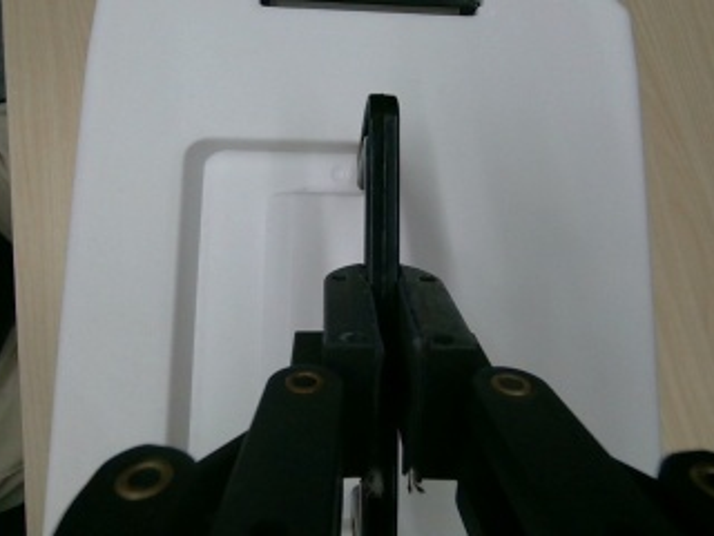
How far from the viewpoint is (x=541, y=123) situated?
5.50 inches

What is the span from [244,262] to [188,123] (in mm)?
43

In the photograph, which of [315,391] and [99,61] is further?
[99,61]

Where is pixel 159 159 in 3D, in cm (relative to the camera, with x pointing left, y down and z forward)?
(5.6, -3.1, 13.5)

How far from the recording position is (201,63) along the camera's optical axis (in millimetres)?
141

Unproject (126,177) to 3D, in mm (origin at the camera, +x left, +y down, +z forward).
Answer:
(65, -26, 133)

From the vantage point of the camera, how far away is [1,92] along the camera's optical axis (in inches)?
38.58

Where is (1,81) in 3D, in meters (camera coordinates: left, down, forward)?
(0.759, -0.398, 0.984)

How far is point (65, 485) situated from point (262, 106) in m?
0.111

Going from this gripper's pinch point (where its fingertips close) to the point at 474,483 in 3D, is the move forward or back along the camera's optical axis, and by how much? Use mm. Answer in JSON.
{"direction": "back", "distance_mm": 43}

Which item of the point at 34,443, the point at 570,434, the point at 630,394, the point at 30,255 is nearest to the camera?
the point at 570,434

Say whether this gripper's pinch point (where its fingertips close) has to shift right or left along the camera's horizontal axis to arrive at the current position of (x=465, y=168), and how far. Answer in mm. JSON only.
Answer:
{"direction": "right", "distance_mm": 28}

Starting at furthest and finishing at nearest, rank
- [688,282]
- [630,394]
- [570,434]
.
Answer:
[688,282] → [630,394] → [570,434]

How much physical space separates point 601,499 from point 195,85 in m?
0.138

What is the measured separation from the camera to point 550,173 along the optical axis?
0.448 ft

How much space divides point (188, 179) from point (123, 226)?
2.2cm

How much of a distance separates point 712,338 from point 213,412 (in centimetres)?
38.4

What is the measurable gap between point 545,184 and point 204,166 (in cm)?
9.6

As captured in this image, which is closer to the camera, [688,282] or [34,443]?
[34,443]

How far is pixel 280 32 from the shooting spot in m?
0.144

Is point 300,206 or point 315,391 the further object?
point 300,206

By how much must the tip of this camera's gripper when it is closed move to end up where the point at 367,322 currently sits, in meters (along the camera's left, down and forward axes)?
(0.001, 0.003, -0.031)

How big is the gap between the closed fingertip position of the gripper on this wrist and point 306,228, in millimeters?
33

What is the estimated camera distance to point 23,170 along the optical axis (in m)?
0.335

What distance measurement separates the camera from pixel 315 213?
13.6 cm

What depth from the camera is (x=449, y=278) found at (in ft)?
0.432

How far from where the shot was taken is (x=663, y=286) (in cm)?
37.2
